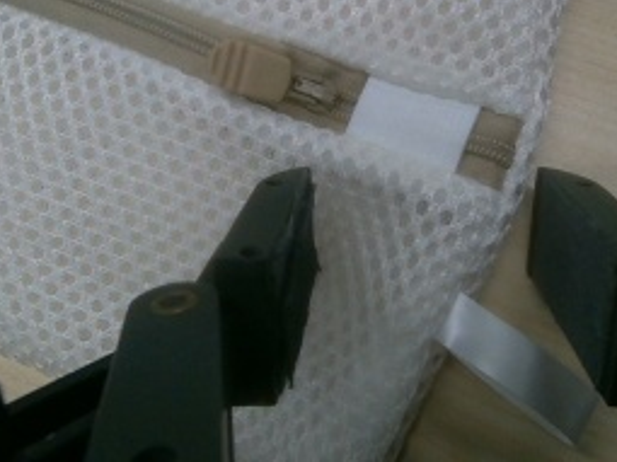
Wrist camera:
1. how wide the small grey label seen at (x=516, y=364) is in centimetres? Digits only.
1.1
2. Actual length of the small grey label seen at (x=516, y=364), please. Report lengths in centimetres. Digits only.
3.0
